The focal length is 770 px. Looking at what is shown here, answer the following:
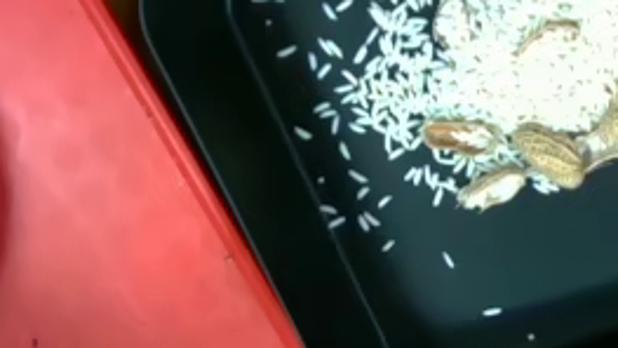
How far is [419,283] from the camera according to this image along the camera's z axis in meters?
0.277

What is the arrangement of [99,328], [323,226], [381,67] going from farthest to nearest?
[99,328]
[323,226]
[381,67]

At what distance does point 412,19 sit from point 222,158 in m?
0.076

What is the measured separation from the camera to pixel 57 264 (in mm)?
321

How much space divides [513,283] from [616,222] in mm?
43

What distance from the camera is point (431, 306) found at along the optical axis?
278 millimetres

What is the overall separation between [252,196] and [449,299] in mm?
82

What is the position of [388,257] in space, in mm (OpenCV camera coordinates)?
(30, 31, 278)

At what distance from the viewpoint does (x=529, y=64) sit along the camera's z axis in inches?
9.49

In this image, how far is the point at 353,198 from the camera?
0.275 metres

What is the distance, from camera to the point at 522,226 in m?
0.259

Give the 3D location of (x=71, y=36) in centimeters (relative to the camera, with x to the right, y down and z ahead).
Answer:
(-8.1, -4.7, 29.1)

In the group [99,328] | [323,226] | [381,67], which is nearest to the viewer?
[381,67]

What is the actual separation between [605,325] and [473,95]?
97mm

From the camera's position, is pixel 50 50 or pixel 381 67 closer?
pixel 381 67

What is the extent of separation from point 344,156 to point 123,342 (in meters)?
0.126

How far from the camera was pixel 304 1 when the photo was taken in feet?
0.858

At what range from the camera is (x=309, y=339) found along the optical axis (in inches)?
10.27

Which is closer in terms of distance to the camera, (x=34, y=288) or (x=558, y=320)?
(x=558, y=320)

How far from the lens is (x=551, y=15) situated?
0.773 ft

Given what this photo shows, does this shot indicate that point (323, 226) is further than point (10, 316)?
No

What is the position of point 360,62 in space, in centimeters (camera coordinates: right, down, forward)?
(1.8, -3.7, 26.1)

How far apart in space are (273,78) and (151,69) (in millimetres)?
44
